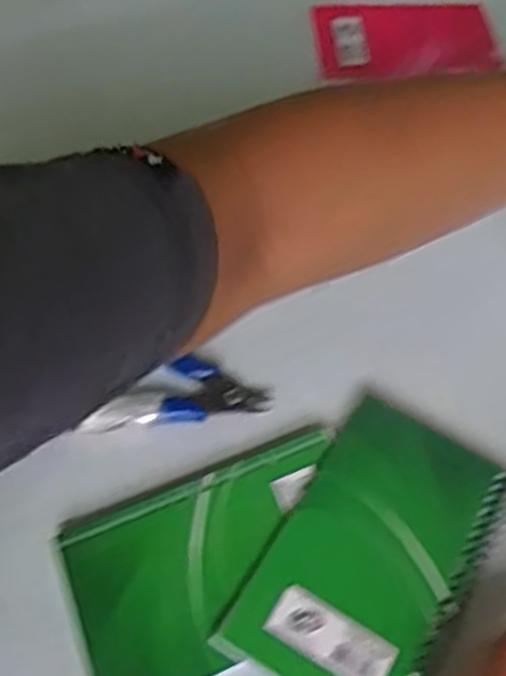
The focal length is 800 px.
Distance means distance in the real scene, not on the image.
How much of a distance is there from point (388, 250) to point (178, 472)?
0.145m

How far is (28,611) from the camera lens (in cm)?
35.0

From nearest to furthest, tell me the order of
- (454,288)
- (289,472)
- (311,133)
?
(311,133)
(289,472)
(454,288)

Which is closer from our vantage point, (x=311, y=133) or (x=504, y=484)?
(x=311, y=133)

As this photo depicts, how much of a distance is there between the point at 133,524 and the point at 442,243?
0.214 m

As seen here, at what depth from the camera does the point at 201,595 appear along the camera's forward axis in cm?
35.3

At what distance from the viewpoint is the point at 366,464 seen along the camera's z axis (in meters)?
0.374

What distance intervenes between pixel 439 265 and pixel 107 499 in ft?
0.679

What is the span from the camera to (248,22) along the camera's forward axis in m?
0.627

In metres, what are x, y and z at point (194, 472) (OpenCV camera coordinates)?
(-0.026, 0.062, 0.386)

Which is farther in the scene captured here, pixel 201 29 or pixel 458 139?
pixel 201 29

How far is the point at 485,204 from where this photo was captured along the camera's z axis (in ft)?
1.148

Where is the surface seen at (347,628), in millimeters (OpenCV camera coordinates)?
(39, 119, 340)

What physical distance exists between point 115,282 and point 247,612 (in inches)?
6.80

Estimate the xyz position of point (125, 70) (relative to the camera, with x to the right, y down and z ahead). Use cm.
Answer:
(-10.3, -21.6, 64.2)

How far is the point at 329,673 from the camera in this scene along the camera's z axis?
33.4cm

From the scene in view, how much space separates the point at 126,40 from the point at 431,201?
390 millimetres

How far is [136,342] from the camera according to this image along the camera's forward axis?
0.814ft

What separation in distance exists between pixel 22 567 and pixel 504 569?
0.208 metres

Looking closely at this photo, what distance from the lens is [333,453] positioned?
382 mm

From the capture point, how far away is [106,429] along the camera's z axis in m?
0.395

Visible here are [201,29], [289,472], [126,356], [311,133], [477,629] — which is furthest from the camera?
[201,29]
